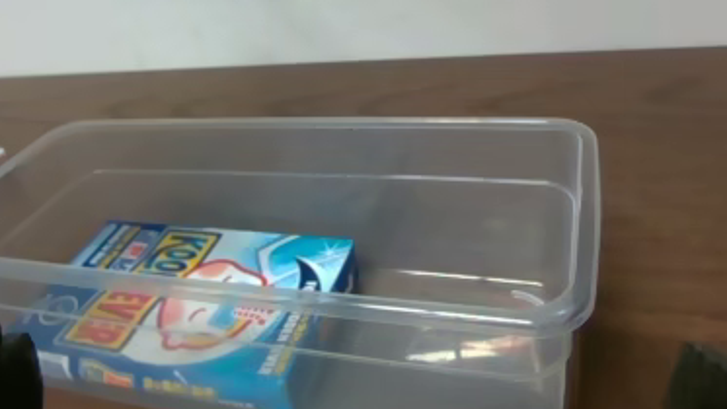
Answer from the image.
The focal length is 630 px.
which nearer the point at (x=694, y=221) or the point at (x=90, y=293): The point at (x=90, y=293)
